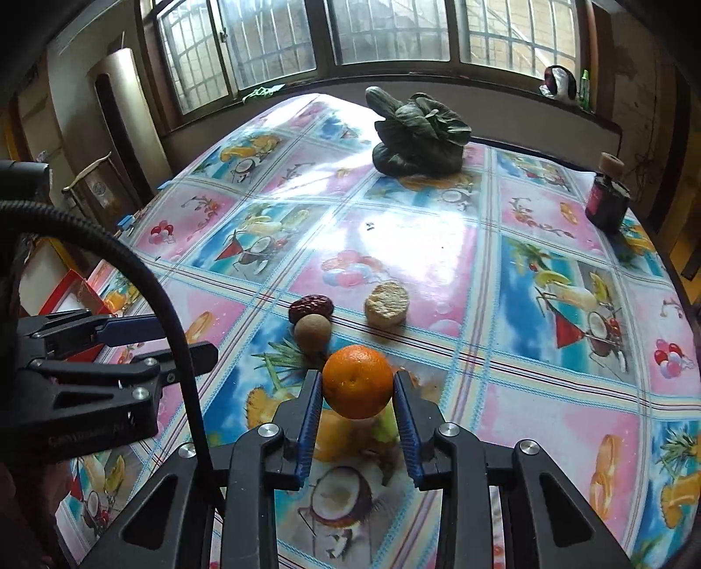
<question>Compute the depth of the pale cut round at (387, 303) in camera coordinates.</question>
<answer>0.163 m</answer>
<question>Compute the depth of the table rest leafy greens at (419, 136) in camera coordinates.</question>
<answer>0.279 m</answer>
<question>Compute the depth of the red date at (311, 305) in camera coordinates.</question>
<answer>0.170 m</answer>
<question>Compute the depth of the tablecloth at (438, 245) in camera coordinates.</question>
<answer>0.212 m</answer>
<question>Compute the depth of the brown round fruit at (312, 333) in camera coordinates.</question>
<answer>0.151 m</answer>
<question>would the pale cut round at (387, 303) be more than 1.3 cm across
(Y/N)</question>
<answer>Y</answer>
